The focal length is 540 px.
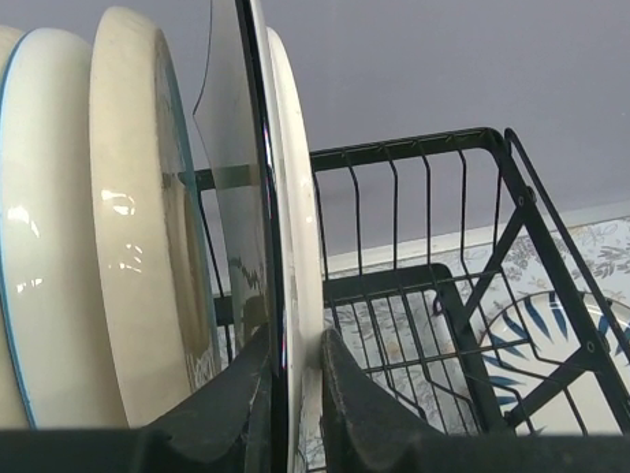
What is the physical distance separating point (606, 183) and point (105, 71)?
1.887 ft

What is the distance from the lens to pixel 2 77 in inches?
6.24

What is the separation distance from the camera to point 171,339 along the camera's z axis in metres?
0.14

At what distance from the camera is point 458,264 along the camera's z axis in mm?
572

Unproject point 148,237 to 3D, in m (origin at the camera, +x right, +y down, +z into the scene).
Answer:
(-0.044, 0.000, 0.142)

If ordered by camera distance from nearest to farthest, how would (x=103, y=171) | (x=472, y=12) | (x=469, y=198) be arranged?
1. (x=103, y=171)
2. (x=472, y=12)
3. (x=469, y=198)

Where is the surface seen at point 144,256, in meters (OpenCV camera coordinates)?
(-0.045, 0.005, 0.141)

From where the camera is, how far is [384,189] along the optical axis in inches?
20.36

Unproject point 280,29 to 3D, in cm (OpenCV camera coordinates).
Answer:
(-2.3, -13.8, 36.7)

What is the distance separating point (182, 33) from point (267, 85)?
10.76 inches

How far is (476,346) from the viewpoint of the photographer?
46.0cm

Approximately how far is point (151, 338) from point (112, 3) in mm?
266

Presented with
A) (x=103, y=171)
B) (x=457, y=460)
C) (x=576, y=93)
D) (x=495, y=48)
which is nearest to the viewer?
(x=457, y=460)

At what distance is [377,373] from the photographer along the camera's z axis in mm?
504

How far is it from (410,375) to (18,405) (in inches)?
16.03

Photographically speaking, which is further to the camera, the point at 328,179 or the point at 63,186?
the point at 328,179

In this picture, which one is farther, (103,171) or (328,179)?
(328,179)

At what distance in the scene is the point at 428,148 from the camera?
34.5 cm

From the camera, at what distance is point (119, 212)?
0.459ft

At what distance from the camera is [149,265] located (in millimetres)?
141

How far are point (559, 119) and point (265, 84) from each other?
45.1 cm

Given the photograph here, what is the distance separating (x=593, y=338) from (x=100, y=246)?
9.48 inches

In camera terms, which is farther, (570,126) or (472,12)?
(570,126)
